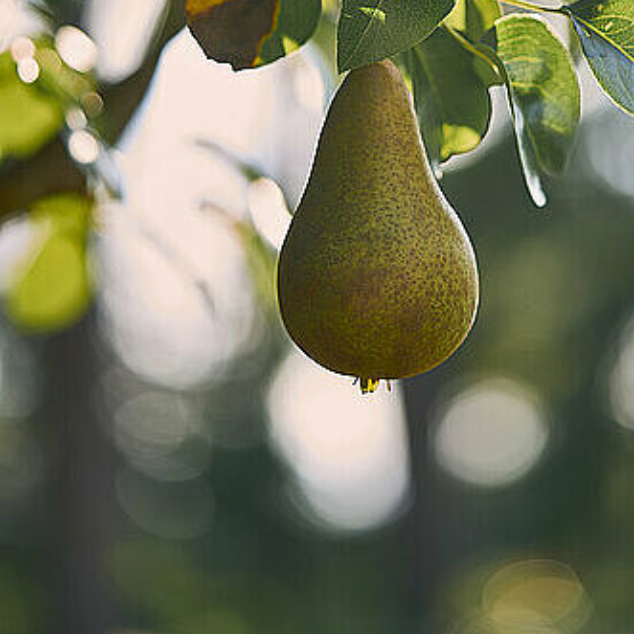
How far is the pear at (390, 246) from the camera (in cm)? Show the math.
Opposite edges: (335, 92), (444, 363)
Actual size ≈ 9.1 cm
Apparent size = √((444 − 335)² + (363 − 92)²) = 292 px
Focal length ≈ 4590 px
Depth = focal length × actual size / apparent size = 4590 × 9.1 / 292 = 143.0 cm
